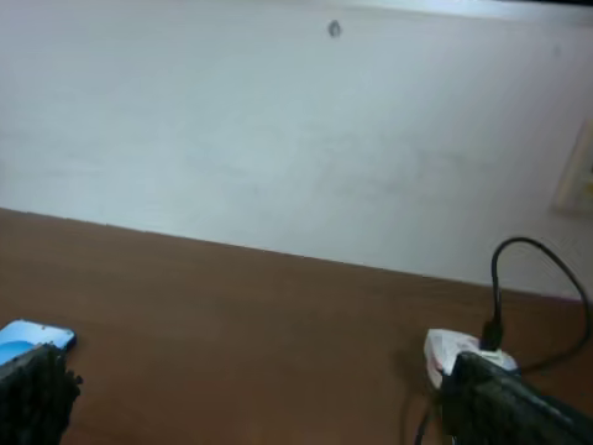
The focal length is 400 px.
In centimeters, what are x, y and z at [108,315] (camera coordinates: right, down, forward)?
(-21.0, 10.4, 43.0)

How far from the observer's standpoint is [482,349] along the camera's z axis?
404mm

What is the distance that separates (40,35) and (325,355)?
1.984ft

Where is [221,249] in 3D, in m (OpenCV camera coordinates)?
(-0.120, 0.042, 0.636)

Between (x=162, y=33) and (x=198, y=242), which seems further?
(x=198, y=242)

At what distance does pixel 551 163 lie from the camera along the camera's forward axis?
587 millimetres

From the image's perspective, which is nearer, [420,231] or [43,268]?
[43,268]

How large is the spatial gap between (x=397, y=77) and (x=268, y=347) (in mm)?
395

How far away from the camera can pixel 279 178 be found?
61.5 cm

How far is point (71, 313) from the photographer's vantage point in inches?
16.69

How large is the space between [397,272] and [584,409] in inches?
11.22

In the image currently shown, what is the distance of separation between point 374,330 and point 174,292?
0.822ft

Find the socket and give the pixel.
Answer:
(460, 349)

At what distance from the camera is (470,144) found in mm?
584

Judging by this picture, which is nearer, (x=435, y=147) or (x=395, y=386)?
(x=395, y=386)

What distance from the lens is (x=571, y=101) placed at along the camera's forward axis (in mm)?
560

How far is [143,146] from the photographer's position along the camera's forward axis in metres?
0.609

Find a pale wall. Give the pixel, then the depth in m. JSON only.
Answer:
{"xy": [239, 136], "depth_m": 0.597}

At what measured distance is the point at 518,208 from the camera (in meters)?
0.610
